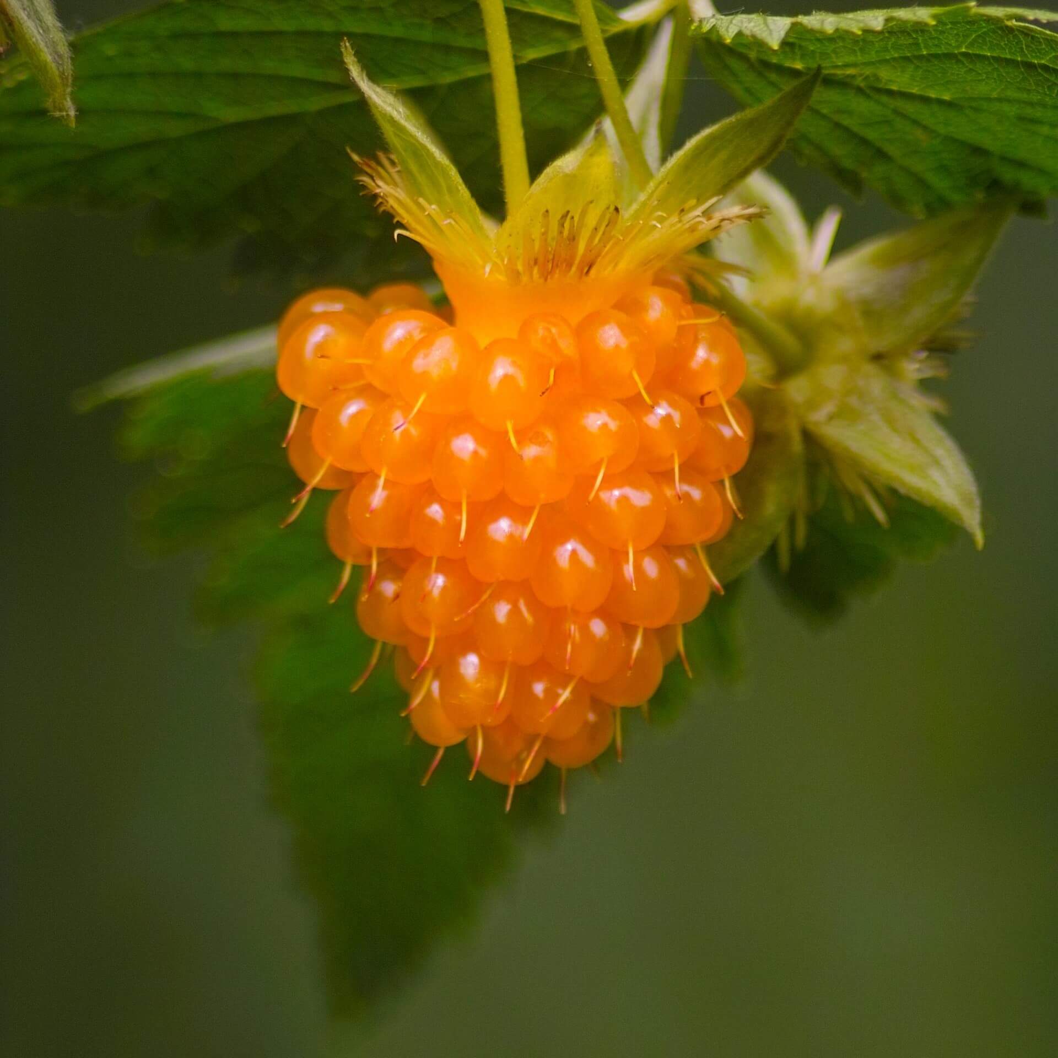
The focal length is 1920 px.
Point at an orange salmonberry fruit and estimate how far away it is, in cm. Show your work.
Position in the image: (518, 501)
Edge pixels: (472, 314), (586, 763)
Span in pixels = sqrt((586 - 472)^2 + (763 - 314)^2) = 463 px
Real span: about 1.8 cm
Depth = focal length * real span / span in pixels = 1920 * 1.8 / 463 = 7.5 cm
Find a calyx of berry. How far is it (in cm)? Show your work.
Position in the image: (566, 211)
Edge pixels: (401, 226), (779, 147)
Span in pixels = sqrt((779 - 401)^2 + (226 - 147)^2) = 386 px
Real span: about 1.5 cm
Depth = focal length * real span / span in pixels = 1920 * 1.5 / 386 = 7.5 cm
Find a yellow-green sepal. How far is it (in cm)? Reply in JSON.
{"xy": [418, 152], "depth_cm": 7.3}
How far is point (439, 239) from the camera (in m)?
0.07
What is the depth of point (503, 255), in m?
0.07
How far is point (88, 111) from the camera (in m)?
0.09
